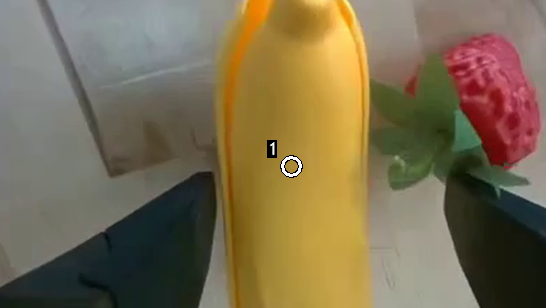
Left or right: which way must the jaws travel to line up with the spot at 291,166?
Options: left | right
left
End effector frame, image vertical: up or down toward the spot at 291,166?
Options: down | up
up
